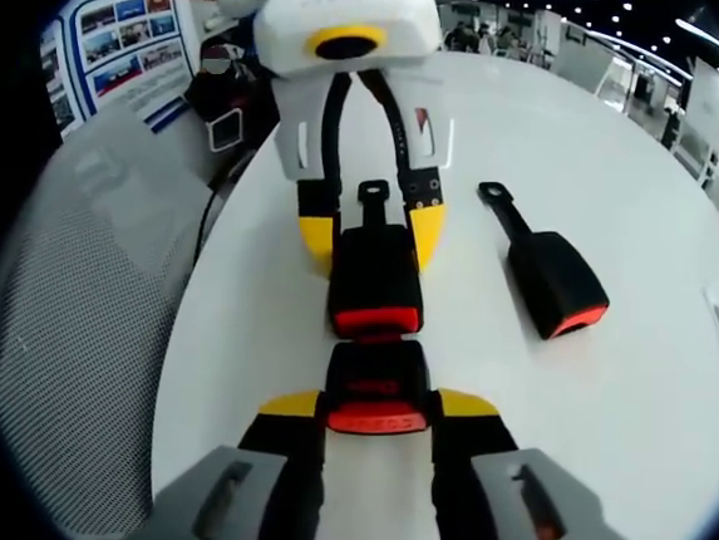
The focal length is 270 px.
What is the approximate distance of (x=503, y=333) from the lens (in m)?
0.142

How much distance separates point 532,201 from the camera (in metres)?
0.209

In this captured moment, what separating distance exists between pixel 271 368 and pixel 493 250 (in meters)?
0.174

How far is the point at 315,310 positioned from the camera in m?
0.170

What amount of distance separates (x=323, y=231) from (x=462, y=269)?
97mm

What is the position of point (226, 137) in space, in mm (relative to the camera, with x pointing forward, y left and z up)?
(1445, 890, 879)

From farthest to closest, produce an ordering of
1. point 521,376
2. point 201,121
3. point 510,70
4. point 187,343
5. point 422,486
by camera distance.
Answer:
1. point 201,121
2. point 510,70
3. point 187,343
4. point 521,376
5. point 422,486

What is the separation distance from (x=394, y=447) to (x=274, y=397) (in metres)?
0.074

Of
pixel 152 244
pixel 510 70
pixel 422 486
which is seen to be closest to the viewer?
pixel 422 486

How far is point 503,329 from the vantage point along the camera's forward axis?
0.143 metres

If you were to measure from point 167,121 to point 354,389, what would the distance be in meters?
1.864

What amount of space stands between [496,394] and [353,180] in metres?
0.222

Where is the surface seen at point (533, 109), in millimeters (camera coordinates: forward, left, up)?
(377, -348, 328)

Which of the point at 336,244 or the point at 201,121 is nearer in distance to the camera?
the point at 336,244

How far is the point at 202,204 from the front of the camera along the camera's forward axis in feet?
0.817

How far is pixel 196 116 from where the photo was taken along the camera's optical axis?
131.1cm

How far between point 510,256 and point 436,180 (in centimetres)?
8.1

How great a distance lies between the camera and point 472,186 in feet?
0.751

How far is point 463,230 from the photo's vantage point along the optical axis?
0.641 ft

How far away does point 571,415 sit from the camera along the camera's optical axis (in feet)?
0.329

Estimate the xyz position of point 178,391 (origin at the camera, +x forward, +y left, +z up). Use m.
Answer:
(0.142, 0.130, -0.085)

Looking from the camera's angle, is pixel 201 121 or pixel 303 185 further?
pixel 201 121
